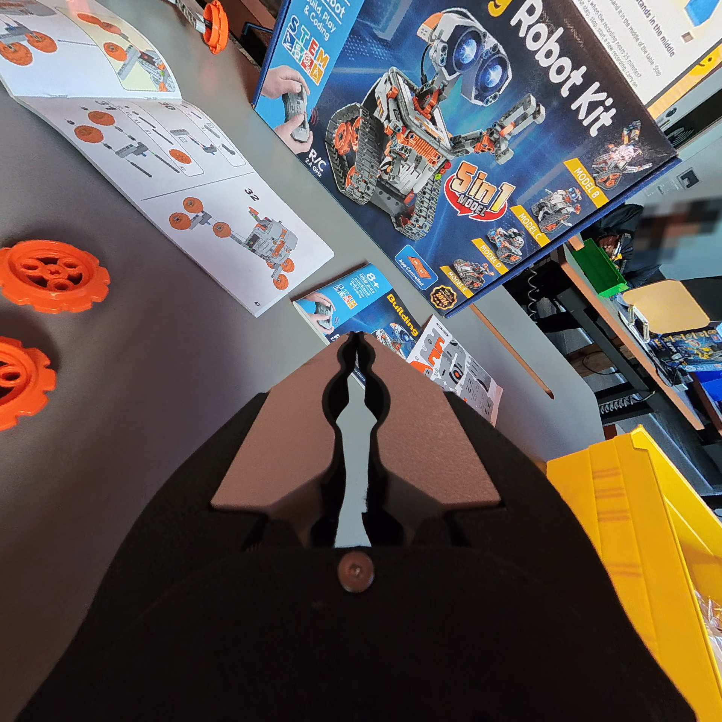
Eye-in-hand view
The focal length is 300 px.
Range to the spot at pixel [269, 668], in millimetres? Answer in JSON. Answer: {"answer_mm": 41}
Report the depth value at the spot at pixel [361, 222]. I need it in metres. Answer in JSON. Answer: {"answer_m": 0.348}
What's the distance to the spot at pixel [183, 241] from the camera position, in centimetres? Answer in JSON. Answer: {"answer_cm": 20.5}
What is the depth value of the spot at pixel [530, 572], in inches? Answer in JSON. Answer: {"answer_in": 2.1}
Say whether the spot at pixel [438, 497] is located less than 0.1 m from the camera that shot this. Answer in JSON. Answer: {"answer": true}
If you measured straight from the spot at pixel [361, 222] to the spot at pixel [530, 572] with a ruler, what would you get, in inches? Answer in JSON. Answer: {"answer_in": 14.0}
